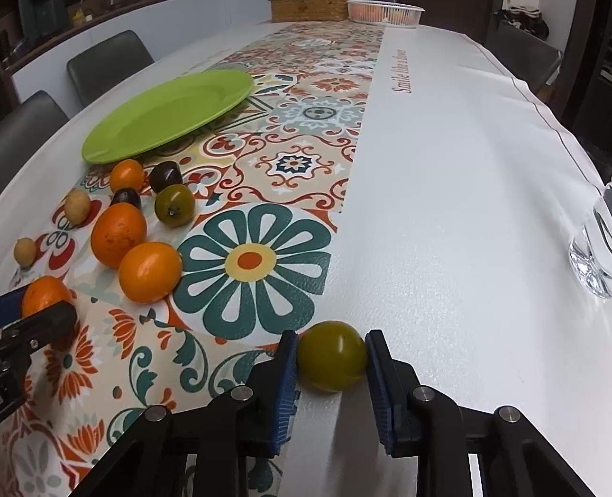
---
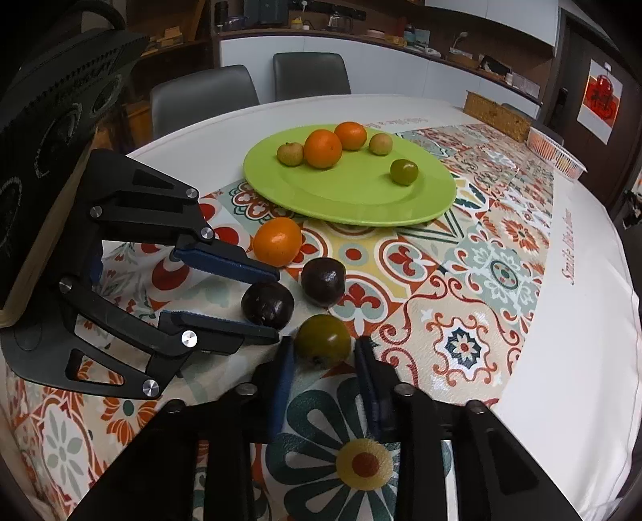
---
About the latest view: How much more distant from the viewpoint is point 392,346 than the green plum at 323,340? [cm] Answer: 2.5
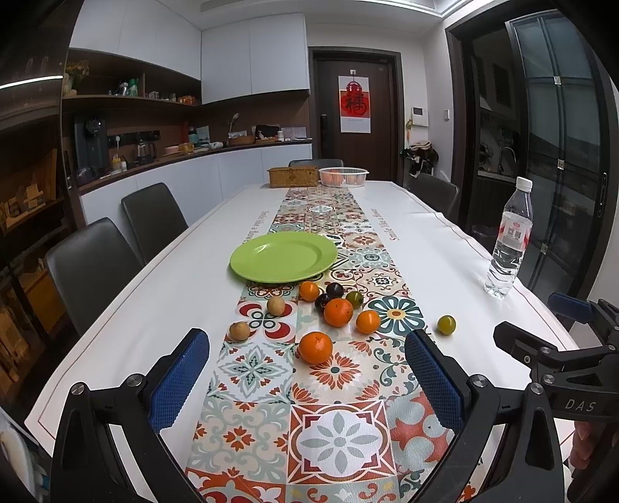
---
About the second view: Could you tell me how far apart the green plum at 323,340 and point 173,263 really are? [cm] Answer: 13.3
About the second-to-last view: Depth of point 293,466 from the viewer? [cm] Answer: 9.2
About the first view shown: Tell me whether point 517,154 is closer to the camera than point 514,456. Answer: No.
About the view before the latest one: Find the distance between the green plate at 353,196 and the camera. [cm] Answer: 21.4
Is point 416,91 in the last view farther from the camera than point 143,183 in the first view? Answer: Yes.
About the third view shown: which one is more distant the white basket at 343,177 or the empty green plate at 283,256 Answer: white basket
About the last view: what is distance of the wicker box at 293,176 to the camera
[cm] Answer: 118.4
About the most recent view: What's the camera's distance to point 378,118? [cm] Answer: 219.7
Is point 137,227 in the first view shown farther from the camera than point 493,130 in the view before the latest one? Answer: No.
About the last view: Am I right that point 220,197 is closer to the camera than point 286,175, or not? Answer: No.
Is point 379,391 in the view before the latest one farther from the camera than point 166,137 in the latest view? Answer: No.
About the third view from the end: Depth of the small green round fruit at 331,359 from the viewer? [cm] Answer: 10.2
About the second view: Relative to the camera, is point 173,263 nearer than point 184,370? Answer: No.
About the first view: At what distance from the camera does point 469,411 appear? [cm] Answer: 6.6
